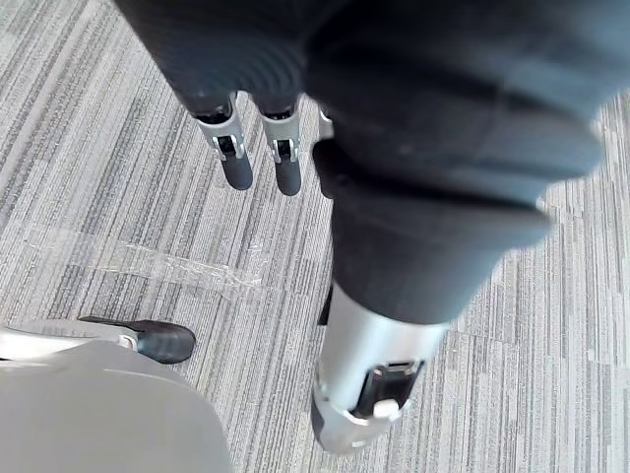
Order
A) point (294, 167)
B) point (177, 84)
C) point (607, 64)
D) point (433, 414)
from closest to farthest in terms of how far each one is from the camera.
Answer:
1. point (607, 64)
2. point (177, 84)
3. point (294, 167)
4. point (433, 414)

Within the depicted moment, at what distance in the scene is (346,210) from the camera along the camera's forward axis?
0.061m

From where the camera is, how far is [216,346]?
543 mm

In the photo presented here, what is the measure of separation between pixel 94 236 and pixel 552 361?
1.206 m

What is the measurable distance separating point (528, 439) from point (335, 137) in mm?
1083

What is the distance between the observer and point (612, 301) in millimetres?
1087

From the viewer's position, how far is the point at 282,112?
127 millimetres

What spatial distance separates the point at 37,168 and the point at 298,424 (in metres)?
0.641

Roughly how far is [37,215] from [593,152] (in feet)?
2.178

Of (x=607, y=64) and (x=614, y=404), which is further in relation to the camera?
(x=614, y=404)

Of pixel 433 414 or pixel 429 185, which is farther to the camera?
pixel 433 414

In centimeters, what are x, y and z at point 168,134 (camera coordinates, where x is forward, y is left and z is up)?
(56.7, 29.3, 20.9)

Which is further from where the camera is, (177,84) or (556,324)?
(556,324)

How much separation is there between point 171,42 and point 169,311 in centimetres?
54.6

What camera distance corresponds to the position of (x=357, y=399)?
13.6cm

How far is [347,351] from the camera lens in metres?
0.117

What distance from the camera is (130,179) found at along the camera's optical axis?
533 millimetres

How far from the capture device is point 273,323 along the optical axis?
1.925 ft

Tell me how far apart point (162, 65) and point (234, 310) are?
21.33 inches

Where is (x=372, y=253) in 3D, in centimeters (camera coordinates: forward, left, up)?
(6.5, -1.1, -0.2)

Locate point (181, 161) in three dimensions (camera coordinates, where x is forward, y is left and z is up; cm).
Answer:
(56.8, 27.0, 16.0)

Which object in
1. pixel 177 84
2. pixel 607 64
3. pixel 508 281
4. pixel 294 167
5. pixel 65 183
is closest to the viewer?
pixel 607 64

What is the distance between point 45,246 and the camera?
1.562 feet
